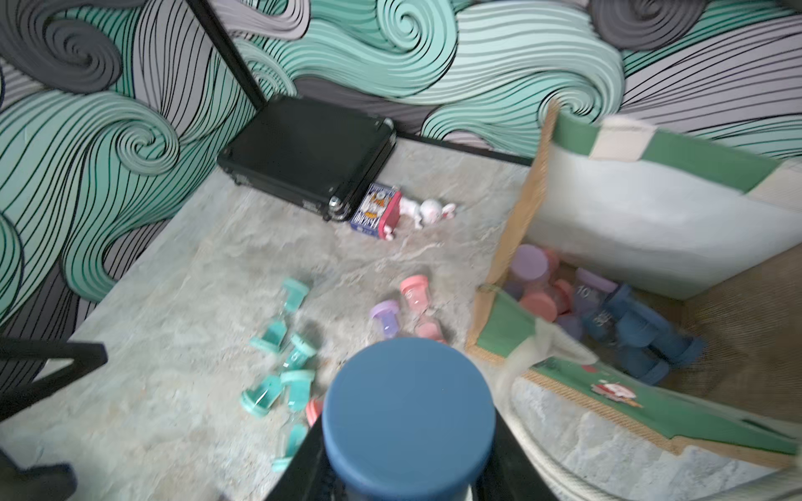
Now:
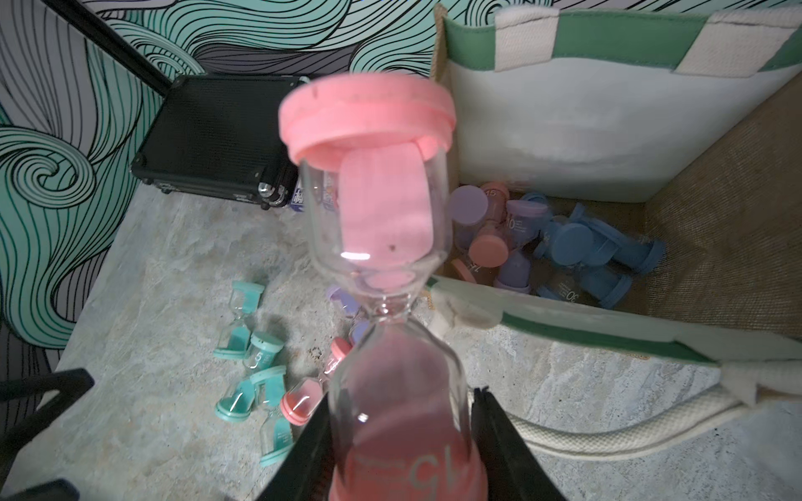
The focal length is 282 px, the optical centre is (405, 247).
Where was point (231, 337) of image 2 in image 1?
[267, 330]
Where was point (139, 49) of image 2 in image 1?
[249, 64]
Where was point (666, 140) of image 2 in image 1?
[722, 248]
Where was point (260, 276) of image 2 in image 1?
[306, 280]
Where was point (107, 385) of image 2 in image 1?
[132, 347]
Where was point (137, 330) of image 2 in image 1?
[175, 301]
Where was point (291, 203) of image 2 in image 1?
[350, 221]
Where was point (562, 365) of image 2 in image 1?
[591, 439]
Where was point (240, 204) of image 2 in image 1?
[302, 211]
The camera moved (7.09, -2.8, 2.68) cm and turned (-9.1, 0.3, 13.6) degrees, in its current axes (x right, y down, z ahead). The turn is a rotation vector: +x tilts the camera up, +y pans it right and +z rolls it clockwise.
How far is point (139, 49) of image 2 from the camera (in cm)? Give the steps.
Match in image 1: (249, 64)
Lens distortion: small, but non-square pixels can throw off triangulation
Estimated depth ≈ 57.6 cm
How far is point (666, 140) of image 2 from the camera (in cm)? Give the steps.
Match in image 1: (722, 248)
Lens distortion: small
With the camera's turn undone = (722, 248) rotated by (9.1, -0.3, -13.6) degrees = (715, 126)
Shift in x = 715 − 666 = 49 px
Pixels from centre = 715 − 405 = 310 px
Depth = (focal length × move right − pixels from centre × move ahead) / shift = (282 × 7.09 − 310 × 2.68) / 49 = (1999.38 − 830.8) / 49 = 1168.58 / 49 = 23.8 cm
